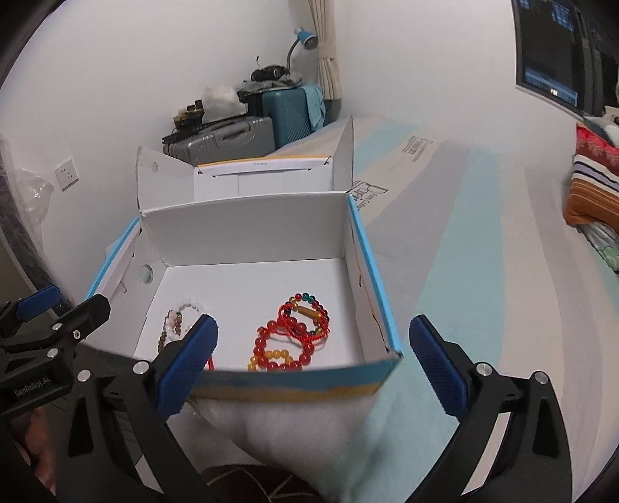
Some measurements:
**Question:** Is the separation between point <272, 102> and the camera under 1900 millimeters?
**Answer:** yes

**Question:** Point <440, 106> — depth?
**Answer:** 913 millimeters

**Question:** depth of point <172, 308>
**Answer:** 305 millimeters

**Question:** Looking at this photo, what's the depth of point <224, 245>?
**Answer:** 361 millimeters

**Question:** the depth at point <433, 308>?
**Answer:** 306 millimeters

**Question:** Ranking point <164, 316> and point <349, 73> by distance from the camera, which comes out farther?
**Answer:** point <349, 73>

